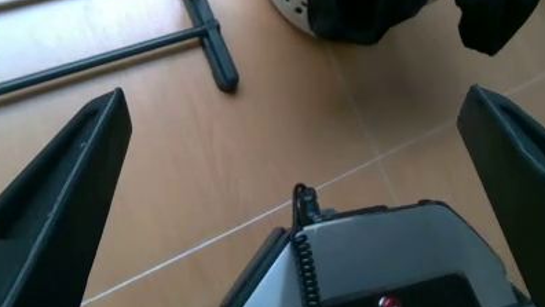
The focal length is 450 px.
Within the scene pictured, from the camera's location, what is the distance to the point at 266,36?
2.932 feet

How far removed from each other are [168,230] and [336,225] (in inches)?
12.47

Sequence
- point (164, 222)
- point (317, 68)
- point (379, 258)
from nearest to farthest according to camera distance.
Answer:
point (379, 258) < point (164, 222) < point (317, 68)

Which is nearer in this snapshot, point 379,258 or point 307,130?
point 379,258

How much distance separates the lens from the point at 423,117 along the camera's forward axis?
3.232ft

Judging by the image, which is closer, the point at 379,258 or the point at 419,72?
the point at 379,258

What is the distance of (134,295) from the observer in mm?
746

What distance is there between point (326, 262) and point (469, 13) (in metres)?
0.44

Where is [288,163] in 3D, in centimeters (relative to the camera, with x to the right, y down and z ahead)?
(2.8, 1.7, 86.7)

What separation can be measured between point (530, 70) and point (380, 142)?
1.596 feet

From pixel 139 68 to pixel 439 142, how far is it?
0.65m

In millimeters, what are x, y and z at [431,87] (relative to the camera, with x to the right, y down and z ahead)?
(354, -149, 1008)

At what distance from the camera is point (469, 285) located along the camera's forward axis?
0.65m

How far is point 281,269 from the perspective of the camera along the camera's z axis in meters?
0.58

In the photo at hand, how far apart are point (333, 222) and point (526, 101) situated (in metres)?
0.75

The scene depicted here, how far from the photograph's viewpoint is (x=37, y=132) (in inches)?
28.83

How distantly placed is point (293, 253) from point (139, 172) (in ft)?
1.08

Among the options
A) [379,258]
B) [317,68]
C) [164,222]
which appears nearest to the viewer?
[379,258]

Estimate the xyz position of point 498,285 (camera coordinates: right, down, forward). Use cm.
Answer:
(32.4, 18.9, 66.5)

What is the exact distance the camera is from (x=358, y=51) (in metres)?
0.96

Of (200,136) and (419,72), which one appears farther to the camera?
(419,72)

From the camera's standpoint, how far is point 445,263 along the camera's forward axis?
0.65 m

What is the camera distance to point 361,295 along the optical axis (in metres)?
0.59
